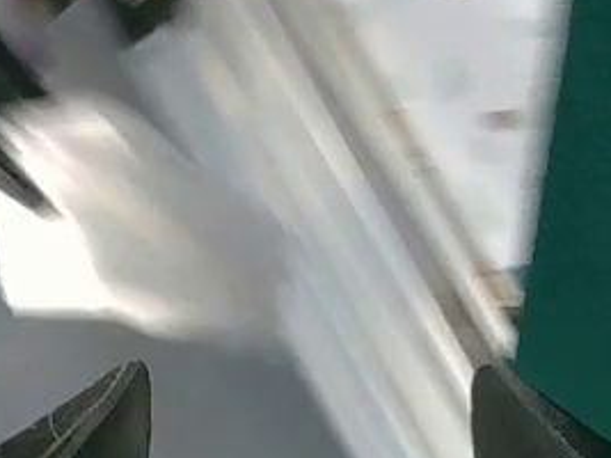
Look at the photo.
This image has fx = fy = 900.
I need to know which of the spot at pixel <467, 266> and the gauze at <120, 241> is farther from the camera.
The spot at pixel <467, 266>.
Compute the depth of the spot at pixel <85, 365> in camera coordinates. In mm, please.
581 millimeters.
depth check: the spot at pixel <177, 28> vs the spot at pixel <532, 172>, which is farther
The spot at pixel <177, 28>.
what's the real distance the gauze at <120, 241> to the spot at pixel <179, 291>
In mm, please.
13 millimeters.
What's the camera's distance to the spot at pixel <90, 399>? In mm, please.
122 millimeters.
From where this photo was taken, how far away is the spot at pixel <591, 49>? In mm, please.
299 millimeters.
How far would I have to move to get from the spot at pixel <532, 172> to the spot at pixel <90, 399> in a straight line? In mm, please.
240 millimeters.
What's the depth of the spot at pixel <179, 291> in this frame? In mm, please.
141 millimeters.
